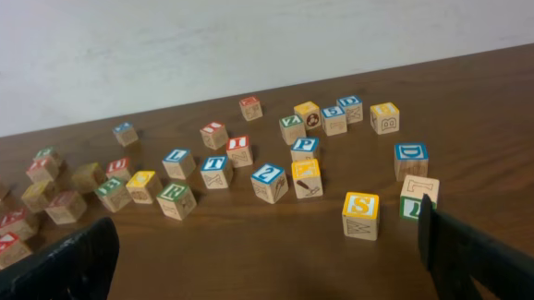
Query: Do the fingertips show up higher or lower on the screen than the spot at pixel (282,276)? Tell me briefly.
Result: In the camera image, the fingertips appear higher than the spot at pixel (282,276).
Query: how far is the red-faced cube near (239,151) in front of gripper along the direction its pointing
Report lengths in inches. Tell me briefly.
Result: Roughly 11.2 inches ahead of the tips.
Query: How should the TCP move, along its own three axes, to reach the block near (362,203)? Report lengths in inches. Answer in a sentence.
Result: Measured from the fingertips in the gripper frame, the block near (362,203) lies 3.6 inches to the right, 4.1 inches down and 6.1 inches forward.
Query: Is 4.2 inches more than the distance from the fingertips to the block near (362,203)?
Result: No
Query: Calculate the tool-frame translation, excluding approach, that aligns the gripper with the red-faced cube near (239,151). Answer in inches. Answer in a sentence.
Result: The gripper should go 1.4 inches to the left and 4.7 inches down.
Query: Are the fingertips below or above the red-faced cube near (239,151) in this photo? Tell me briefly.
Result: In the photo, the fingertips are below the red-faced cube near (239,151).
